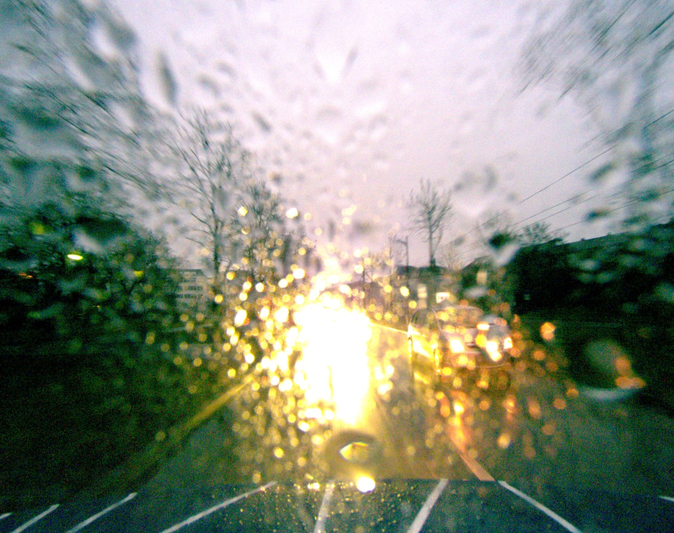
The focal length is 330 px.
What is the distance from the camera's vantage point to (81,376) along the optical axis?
7505mm

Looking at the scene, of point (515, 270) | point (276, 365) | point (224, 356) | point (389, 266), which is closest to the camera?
point (276, 365)

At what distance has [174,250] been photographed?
40086 mm

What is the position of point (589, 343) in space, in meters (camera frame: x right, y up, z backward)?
(9.68, -2.97, -12.61)

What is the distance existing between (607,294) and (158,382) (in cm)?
4175

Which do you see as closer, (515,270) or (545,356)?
(545,356)

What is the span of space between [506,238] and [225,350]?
1017 inches

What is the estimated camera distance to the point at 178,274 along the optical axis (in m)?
44.9

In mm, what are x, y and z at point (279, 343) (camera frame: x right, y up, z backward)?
(-3013, -3995, -16805)

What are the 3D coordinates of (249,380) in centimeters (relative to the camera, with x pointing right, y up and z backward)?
(-210, -271, -761)

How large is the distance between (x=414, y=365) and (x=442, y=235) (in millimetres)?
12552

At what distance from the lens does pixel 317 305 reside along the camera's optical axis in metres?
17.4

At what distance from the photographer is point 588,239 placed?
73.7 metres

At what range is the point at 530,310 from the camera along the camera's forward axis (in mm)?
44043

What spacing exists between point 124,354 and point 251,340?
6150 millimetres

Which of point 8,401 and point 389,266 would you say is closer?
point 8,401

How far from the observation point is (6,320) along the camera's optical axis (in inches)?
1044

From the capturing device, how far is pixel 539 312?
41098 mm

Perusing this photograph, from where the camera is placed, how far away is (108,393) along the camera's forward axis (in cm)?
588

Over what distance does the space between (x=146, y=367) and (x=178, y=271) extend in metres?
42.1

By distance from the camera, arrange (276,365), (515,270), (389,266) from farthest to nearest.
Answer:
1. (515,270)
2. (389,266)
3. (276,365)

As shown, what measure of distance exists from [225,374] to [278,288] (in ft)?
105
